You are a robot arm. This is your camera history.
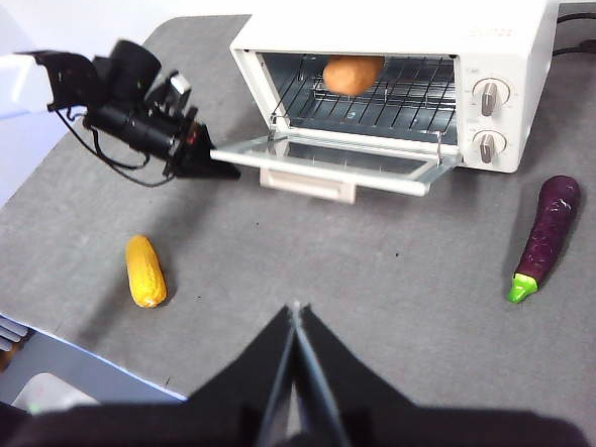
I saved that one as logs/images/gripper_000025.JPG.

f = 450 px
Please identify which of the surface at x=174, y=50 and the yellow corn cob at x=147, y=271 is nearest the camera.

The yellow corn cob at x=147, y=271.

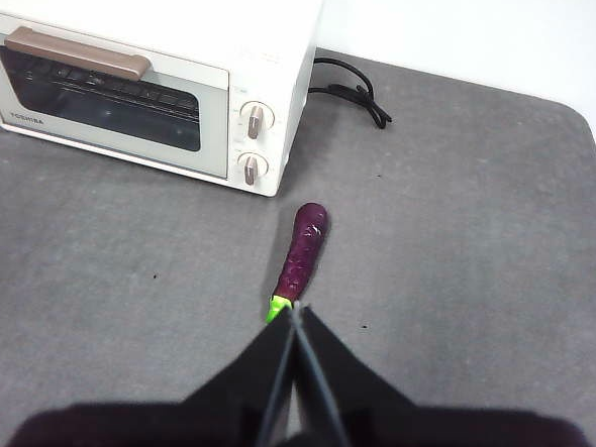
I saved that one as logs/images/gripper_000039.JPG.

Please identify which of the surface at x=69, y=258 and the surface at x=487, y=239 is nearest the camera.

The surface at x=69, y=258.

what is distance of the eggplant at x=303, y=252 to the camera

0.532 m.

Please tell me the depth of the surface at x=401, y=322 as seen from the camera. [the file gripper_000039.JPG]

0.541 m.

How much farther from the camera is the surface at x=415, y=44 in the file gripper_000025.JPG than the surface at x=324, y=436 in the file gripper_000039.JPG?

0.396 m.

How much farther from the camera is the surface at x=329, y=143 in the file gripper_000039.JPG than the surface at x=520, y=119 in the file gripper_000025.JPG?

0.208 m.

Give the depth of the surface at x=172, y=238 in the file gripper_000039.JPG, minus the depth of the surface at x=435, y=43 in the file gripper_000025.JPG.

0.085 m.

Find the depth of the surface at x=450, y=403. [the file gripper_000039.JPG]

0.491 m.

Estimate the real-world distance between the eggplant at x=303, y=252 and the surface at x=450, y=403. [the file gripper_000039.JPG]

0.230 m.

